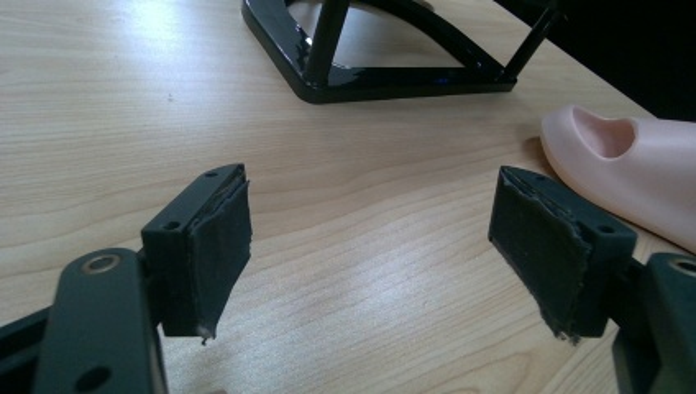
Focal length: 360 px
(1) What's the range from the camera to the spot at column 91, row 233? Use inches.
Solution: I'd estimate 5.7 inches.
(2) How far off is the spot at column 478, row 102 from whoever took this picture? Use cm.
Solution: Depth: 34.6 centimetres.
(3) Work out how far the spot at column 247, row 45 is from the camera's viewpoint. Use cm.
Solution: Approximately 27.9 centimetres.
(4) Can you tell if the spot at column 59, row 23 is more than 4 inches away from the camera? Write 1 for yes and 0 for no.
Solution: 1
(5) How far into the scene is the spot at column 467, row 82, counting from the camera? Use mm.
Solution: That's 342 millimetres.
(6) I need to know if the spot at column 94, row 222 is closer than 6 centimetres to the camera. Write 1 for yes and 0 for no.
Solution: 0
